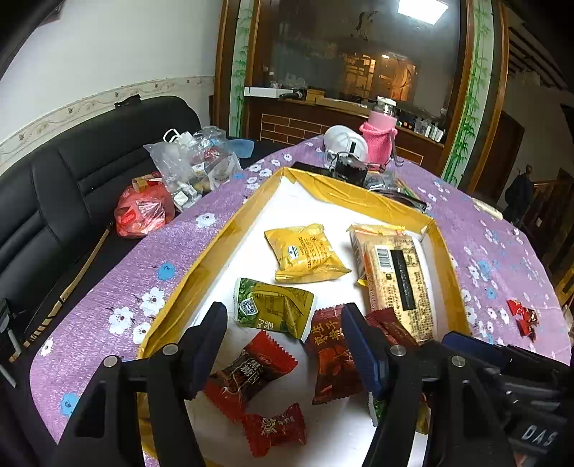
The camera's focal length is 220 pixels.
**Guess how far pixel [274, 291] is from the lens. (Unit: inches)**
6.2

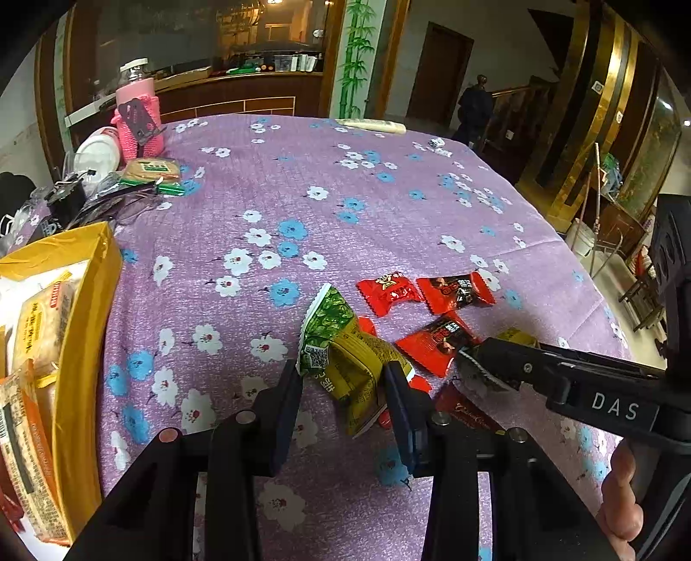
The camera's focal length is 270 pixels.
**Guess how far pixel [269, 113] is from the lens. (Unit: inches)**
33.3

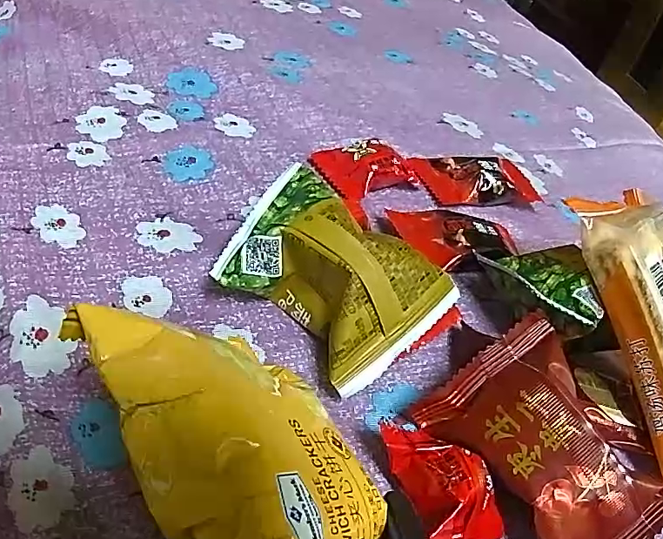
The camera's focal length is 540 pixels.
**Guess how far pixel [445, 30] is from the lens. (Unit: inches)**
16.8

